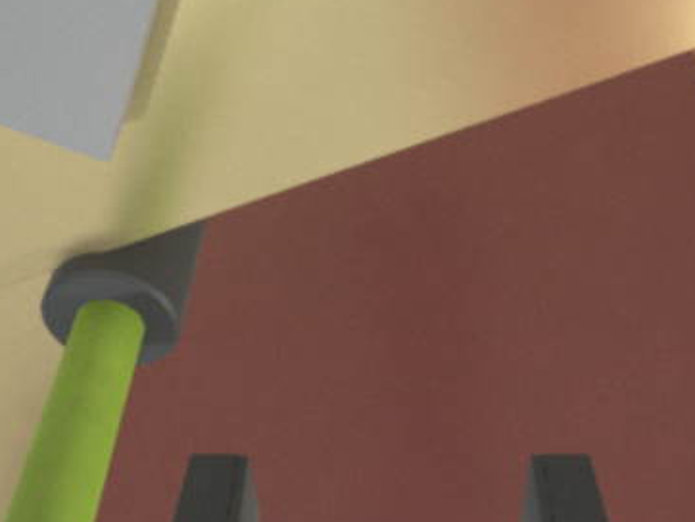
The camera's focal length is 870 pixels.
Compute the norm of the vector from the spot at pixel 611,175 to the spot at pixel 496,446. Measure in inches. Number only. 14.2
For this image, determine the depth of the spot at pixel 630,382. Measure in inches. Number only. 29.3
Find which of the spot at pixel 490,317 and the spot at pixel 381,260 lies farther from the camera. spot at pixel 381,260
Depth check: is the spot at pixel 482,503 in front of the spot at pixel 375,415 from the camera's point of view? yes
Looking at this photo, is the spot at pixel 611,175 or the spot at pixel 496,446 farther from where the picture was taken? spot at pixel 611,175
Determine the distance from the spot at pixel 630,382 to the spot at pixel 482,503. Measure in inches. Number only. 6.6
